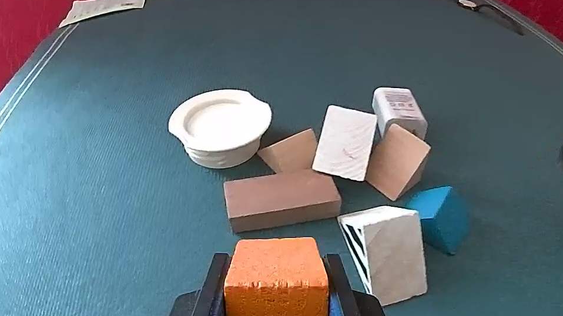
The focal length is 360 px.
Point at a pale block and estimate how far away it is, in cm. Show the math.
Location: (348, 131)
Edges: (320, 136), (371, 149)
Apparent span = √((371 - 320)² + (149 - 136)²) = 53 px
True span ≈ 3.0 cm
Depth = focal length × true span / apparent span = 360 × 3.0 / 53 = 20.4 cm
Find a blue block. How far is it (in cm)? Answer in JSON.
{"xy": [442, 211], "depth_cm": 17.5}
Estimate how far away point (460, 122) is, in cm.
25.9
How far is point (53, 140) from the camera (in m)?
0.258
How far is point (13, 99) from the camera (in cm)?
31.8
